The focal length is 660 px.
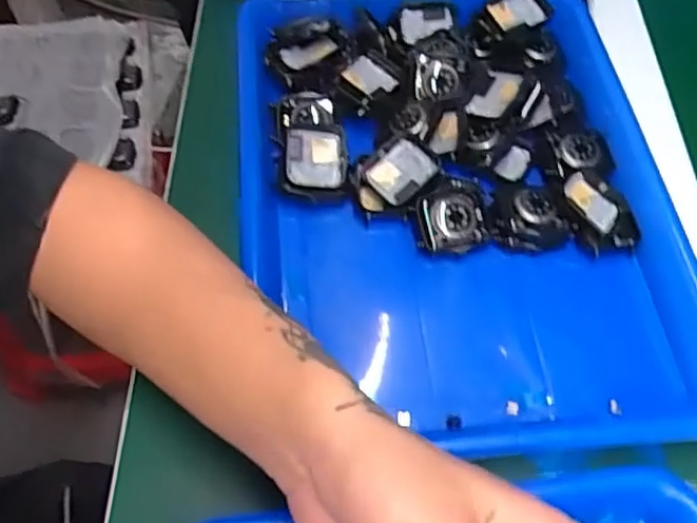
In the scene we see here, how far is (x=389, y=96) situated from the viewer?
422 millimetres

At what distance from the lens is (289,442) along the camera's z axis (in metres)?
0.25

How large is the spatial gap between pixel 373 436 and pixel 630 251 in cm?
23.6

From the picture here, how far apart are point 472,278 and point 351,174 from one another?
0.10m

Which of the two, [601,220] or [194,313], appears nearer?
[194,313]

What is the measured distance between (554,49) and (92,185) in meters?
0.32

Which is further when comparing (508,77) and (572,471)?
(508,77)

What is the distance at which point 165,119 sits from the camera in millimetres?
879

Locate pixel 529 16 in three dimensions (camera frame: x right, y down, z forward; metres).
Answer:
(0.126, -0.171, 0.457)

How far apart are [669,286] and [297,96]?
0.25m

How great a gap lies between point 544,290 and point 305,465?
8.32 inches

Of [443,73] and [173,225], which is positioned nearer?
[173,225]

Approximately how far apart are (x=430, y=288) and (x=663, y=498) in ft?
0.54

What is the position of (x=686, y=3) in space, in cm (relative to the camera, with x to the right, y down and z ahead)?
(42.7, -32.5, 82.6)

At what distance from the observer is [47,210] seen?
31.6 centimetres

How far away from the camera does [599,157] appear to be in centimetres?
40.5

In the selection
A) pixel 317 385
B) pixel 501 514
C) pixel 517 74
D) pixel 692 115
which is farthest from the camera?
pixel 692 115

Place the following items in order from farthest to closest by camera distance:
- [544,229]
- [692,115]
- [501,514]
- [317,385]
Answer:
[692,115], [544,229], [317,385], [501,514]

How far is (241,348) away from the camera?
0.27 metres

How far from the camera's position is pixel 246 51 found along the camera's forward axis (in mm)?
445

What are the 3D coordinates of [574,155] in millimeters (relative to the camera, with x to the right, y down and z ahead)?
(141, -66, 410)

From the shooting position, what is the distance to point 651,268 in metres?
0.38

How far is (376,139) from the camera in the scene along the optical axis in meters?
0.42
